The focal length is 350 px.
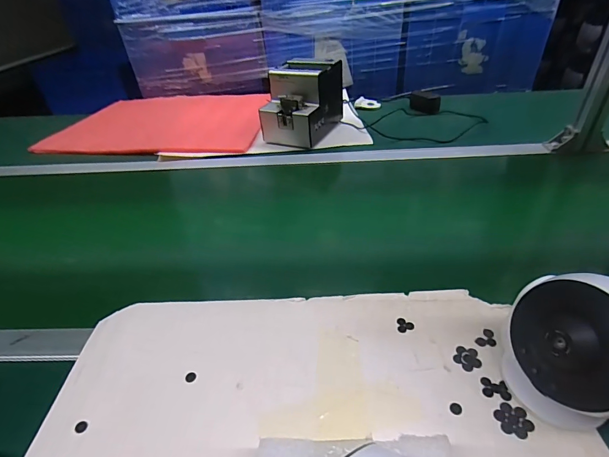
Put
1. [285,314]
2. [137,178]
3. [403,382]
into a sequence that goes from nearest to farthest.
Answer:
1. [403,382]
2. [285,314]
3. [137,178]

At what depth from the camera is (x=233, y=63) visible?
1072 mm

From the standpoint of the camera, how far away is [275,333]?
39.3 cm

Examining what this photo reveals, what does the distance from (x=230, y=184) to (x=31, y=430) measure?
103.9 cm

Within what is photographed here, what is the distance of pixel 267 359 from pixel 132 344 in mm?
152

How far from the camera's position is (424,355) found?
36.4 cm

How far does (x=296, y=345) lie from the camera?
382mm

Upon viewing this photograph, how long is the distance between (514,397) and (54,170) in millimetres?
932

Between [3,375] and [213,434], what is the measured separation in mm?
257

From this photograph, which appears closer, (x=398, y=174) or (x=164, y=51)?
(x=164, y=51)

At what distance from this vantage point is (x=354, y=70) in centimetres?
108.5

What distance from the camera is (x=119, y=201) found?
138.4cm

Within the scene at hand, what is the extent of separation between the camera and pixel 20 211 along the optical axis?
1.391 meters

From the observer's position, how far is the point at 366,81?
3.617 feet

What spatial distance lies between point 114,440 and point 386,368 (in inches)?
10.28

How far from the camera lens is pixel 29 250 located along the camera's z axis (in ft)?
4.719

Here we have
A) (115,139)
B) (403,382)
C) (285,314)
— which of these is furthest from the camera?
(115,139)

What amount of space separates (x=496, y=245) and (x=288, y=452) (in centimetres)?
110.4

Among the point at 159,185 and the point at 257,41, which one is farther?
the point at 159,185

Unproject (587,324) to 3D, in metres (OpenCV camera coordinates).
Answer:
(0.216, 0.073, 0.270)

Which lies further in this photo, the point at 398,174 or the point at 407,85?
the point at 398,174

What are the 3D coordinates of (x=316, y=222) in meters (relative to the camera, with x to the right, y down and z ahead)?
(0.045, -0.022, 1.332)

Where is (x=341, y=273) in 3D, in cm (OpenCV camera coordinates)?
(14.6, 17.6, 138.5)
